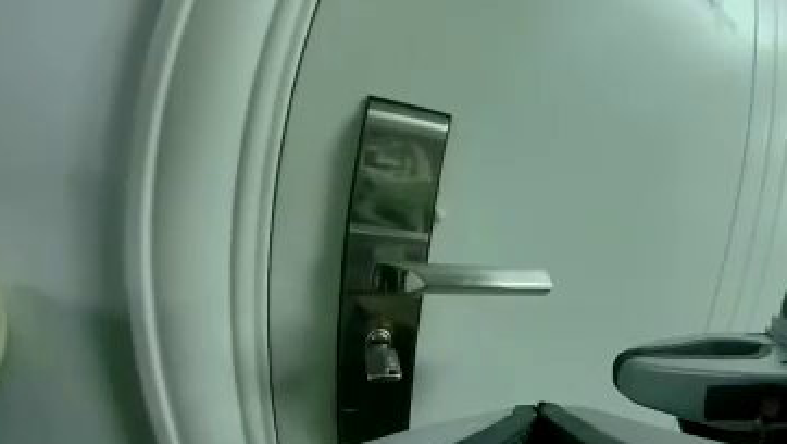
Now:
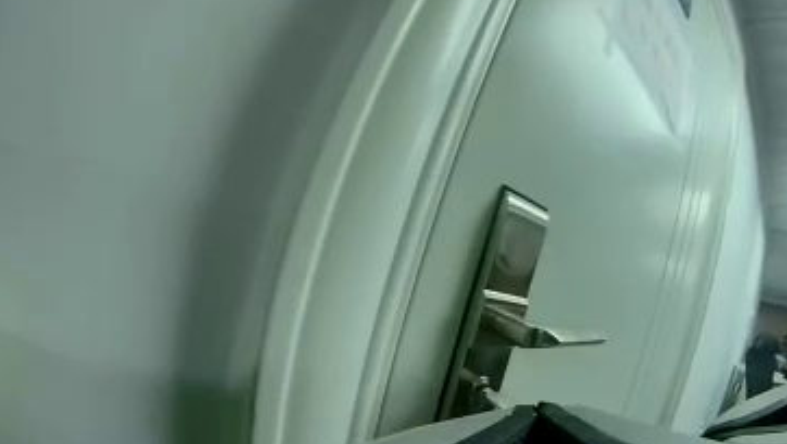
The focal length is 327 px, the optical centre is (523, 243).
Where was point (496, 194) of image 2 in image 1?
[360, 108]
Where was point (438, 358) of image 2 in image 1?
[322, 305]
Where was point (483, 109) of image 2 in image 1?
[324, 22]
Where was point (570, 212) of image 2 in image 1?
[505, 116]
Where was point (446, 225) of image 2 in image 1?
[297, 155]
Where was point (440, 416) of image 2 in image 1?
[340, 371]
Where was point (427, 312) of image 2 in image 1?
[293, 252]
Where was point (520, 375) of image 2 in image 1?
[463, 334]
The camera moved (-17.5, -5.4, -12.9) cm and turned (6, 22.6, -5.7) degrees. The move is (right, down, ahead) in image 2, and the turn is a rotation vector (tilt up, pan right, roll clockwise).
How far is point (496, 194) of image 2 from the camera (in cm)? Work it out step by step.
Match in image 1: (360, 108)
Lens distortion: too large to triangulate
Depth by eye ~ 30.8 cm
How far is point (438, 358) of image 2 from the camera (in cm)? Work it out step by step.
Match in image 1: (322, 305)
Lens distortion: too large to triangulate
Depth by eye ~ 28.5 cm
